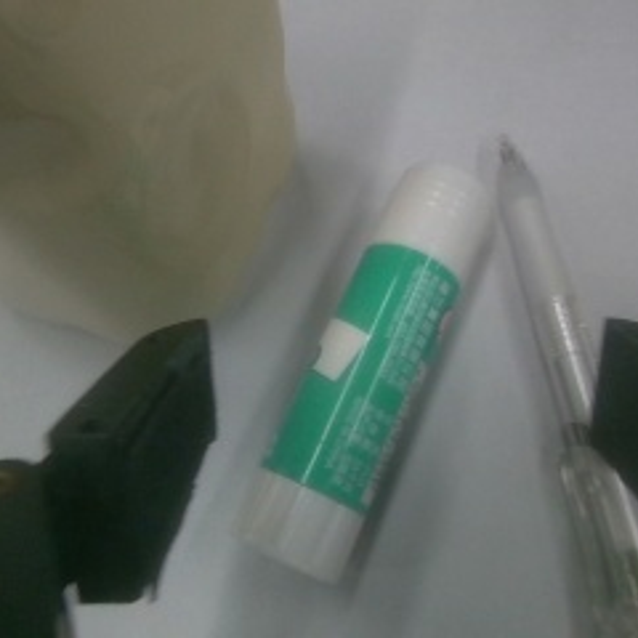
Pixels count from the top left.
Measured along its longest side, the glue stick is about 10 centimetres.
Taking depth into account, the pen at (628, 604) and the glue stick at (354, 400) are 7 centimetres apart.
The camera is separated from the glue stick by 12 centimetres.
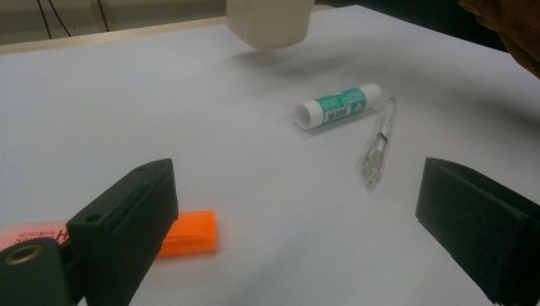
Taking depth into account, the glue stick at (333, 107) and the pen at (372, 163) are 7 centimetres apart.
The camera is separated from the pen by 23 centimetres.
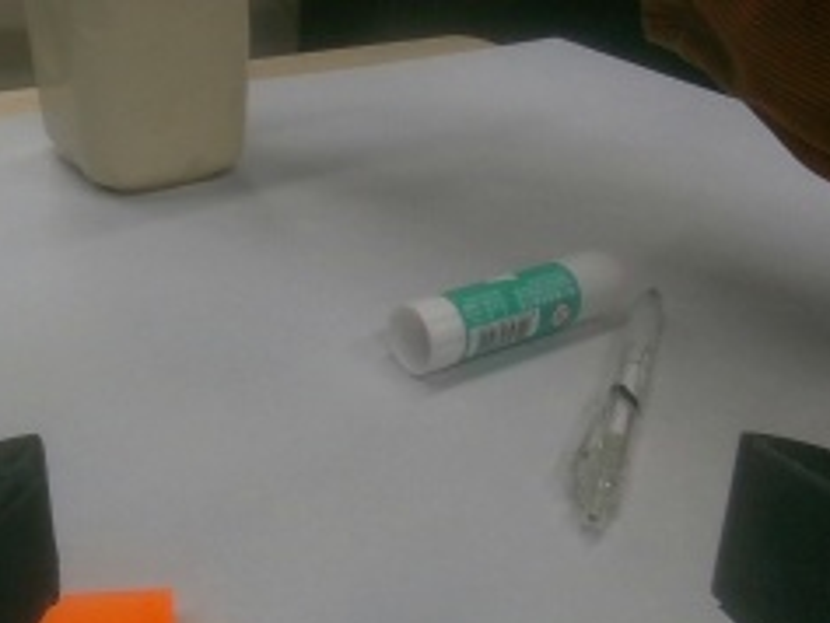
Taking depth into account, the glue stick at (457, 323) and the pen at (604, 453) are 6 centimetres apart.
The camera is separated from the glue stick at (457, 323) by 26 centimetres.
